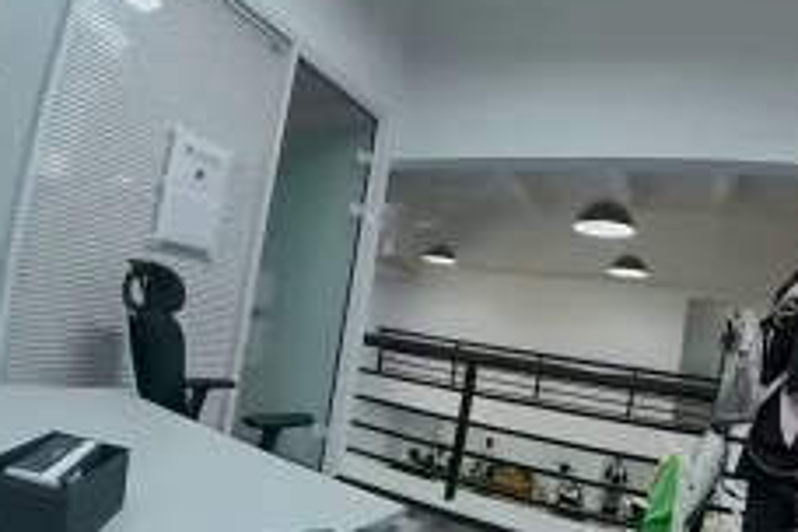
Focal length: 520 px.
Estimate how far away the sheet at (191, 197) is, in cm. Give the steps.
True size ≈ 45.5 cm
Edge pixels: (183, 249), (201, 139)
Apparent size = √((201 - 183)² + (249 - 139)²) = 111 px
Distance from the camera = focal length × true size / apparent size = 520 × 45.5 / 111 = 213.2 cm
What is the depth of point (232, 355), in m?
2.308
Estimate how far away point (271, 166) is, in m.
2.429
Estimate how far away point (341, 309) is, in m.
3.095
